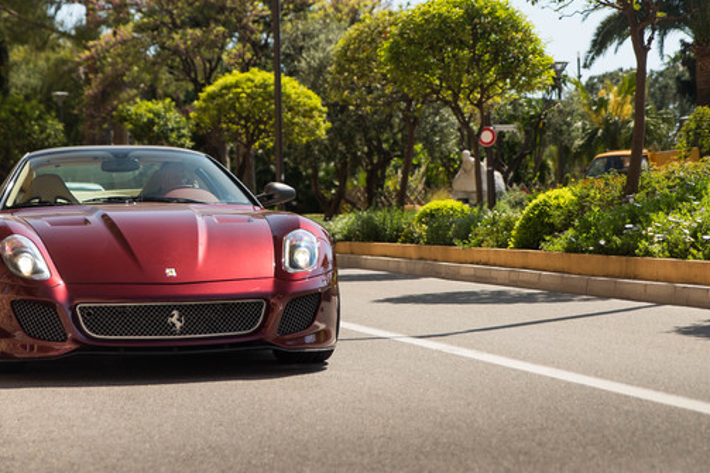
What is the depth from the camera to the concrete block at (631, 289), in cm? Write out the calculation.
Edges: (615, 290), (645, 293)
Real span across the view ≈ 31.7 cm
Span in the image = sqrt((645 - 615)^2 + (293 - 290)^2) = 30 px
Focal length ≈ 1150 px
Distance = focal length * real span / span in the image = 1150 * 31.7 / 30 = 1215.2 cm
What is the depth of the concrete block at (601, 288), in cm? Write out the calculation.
Edges: (585, 281), (615, 284)
Real span across the view ≈ 33.1 cm
Span in the image = sqrt((615 - 585)^2 + (284 - 281)^2) = 30 px
Distance = focal length * real span / span in the image = 1150 * 33.1 / 30 = 1268.8 cm
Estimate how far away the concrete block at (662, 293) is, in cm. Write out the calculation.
Edges: (646, 292), (675, 292)
Real span across the view ≈ 29.8 cm
Span in the image = 675 - 646 = 29 px
Distance = focal length * real span / span in the image = 1150 * 29.8 / 29 = 1181.7 cm
